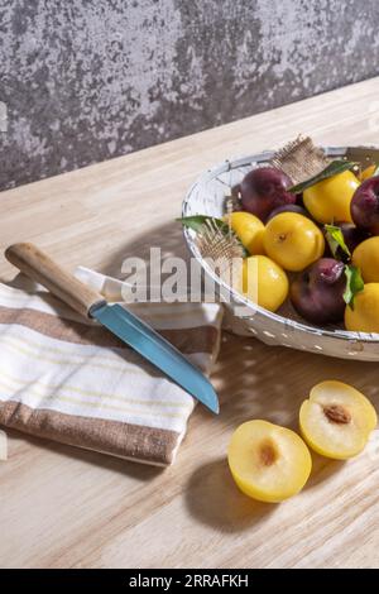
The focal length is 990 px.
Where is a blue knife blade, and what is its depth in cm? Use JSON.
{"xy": [157, 351], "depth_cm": 64.9}
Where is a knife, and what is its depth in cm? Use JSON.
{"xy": [114, 321], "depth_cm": 66.9}
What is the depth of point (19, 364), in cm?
65.6
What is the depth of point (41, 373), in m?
0.650
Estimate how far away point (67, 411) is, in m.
0.620
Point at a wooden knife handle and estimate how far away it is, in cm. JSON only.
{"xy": [53, 277], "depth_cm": 70.0}
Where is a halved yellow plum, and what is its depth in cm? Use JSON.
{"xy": [268, 460], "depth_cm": 57.8}
